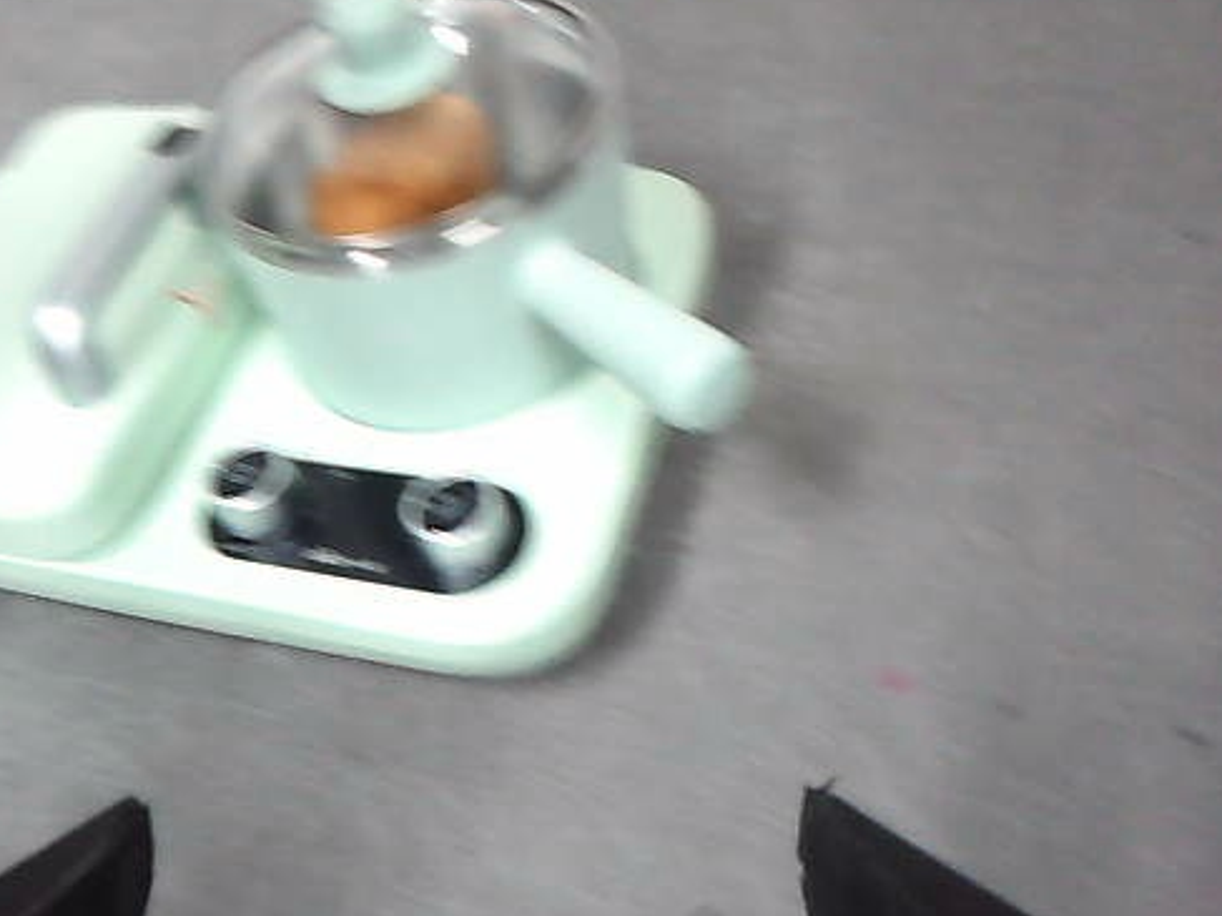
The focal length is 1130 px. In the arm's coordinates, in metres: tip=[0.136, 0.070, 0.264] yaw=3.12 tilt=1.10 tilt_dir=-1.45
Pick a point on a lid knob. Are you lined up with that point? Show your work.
Lid knob: pixel (390, 61)
Where the gripper would land if lowered vertically: below the image
Error right in the image ≈ -0.048 m
Error up in the image ≈ 0.327 m
Image right, in the arm's axes = (cos(yaw), sin(yaw)) = (cos(3.12), sin(3.12)) = (-1.000, 0.022)
Image up, in the arm's axes = (-sin(yaw), cos(yaw)) = (-0.022, -1.000)
Move = error right × image right + error up × image up = -0.048 × (-1.000, 0.022) + 0.327 × (-0.022, -1.000) = (0.041, -0.328) m
New position = tip + move = (0.136, 0.070) + (0.041, -0.328) = (0.177, -0.258) m
Distance to move = √(0.041² + (-0.328)²) = 0.331 m
Lined up (within 0.02 m)? 0.331 ≥ 0.02, so no
